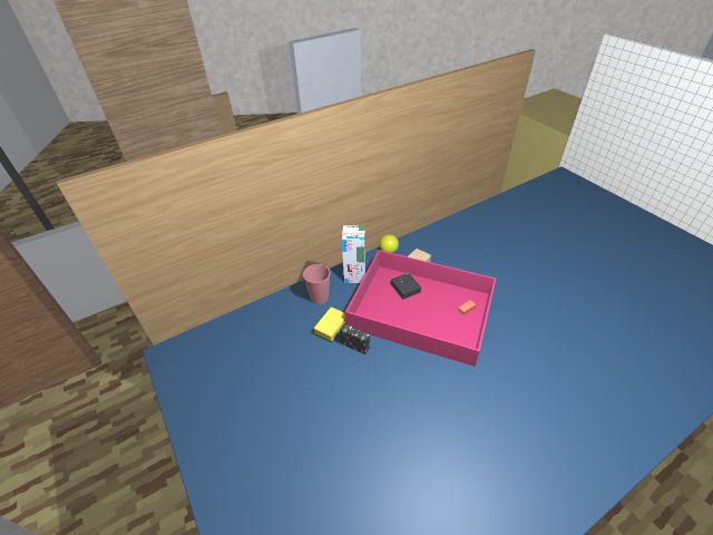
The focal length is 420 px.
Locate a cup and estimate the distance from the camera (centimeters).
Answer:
[318, 289], 133.6 centimeters

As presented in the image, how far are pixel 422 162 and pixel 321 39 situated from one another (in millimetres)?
1130

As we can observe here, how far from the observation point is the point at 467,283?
141.3 centimetres

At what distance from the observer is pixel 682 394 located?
113.6cm

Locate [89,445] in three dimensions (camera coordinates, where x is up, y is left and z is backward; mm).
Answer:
(-814, 1222, -1943)

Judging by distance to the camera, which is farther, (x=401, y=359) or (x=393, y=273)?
(x=393, y=273)

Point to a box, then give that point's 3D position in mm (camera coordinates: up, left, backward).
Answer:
[354, 339], at (-208, 5, -1225)

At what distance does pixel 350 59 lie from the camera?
103.83 inches

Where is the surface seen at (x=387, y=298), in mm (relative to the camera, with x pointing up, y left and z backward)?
(-102, -102, -1407)

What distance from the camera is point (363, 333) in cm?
122.1

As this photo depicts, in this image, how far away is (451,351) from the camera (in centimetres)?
120.7

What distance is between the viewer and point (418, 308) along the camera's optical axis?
1.372 metres

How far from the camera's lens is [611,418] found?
3.583 ft

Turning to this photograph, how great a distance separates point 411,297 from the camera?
4.618ft

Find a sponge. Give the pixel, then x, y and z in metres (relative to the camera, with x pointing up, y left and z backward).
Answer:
(330, 324), at (-0.175, 0.080, -1.292)

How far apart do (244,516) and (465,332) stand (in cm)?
76.7

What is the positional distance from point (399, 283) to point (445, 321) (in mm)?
197

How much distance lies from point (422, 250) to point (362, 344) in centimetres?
51.1

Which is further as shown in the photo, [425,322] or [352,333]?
[425,322]

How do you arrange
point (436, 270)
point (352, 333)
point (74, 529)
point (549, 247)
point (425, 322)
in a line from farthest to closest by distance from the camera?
1. point (74, 529)
2. point (549, 247)
3. point (436, 270)
4. point (425, 322)
5. point (352, 333)
